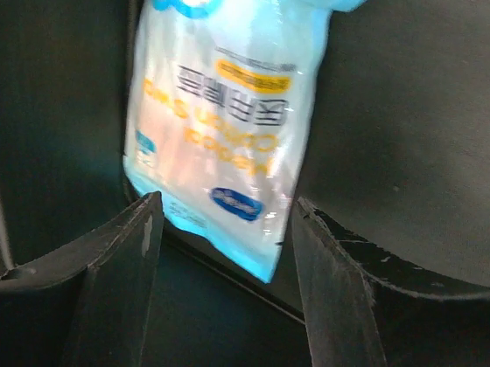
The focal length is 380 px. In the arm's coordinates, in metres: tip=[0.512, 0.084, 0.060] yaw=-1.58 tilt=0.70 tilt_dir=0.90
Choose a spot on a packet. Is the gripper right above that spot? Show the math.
Packet: at (241, 2)
Going straight down, the gripper lands at: (234, 197)
Gap right in the picture ≈ 0.006 m
Gap up in the picture ≈ 0.075 m
Picture right, in the arm's axes = (cos(yaw), sin(yaw)) = (cos(-1.58), sin(-1.58)) = (-0.009, -1.000)
Picture up, in the arm's axes = (-sin(yaw), cos(yaw)) = (1.000, -0.009)
Move = gap right × picture right + gap up × picture up = 0.006 × (-0.009, -1.000) + 0.075 × (1.000, -0.009) = (0.075, -0.007) m
New position = tip + move = (0.512, 0.084) + (0.075, -0.007) = (0.587, 0.077) m
Distance to move = √(0.075² + (-0.007)²) = 0.075 m
Lined up (within 0.02 m)? 0.075 ≥ 0.02, so no
